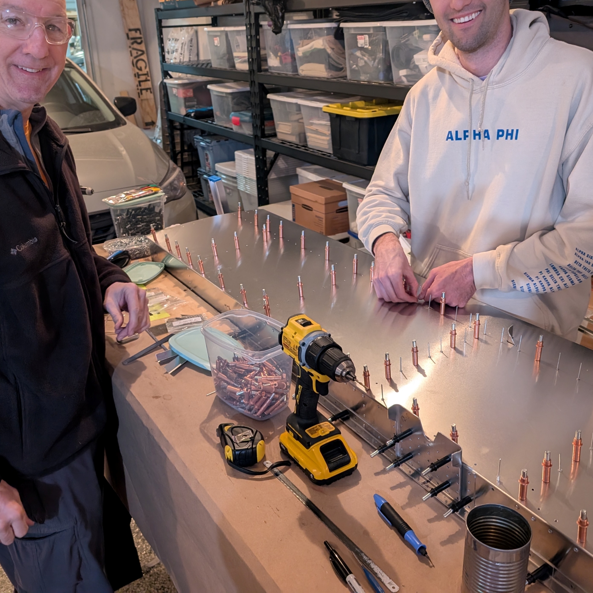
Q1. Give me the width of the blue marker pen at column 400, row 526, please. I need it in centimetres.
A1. Roughly 1.3 centimetres.

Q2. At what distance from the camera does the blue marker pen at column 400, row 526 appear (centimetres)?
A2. It's roughly 82.6 centimetres from the lens.

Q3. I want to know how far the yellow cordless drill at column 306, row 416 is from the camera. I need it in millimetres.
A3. 931 millimetres from the camera.

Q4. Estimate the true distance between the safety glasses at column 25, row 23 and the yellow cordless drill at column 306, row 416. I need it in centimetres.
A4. 61.9 centimetres

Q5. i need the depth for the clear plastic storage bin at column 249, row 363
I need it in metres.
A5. The clear plastic storage bin at column 249, row 363 sits about 1.017 metres away.

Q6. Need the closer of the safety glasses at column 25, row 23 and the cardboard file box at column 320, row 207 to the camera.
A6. Going with the safety glasses.

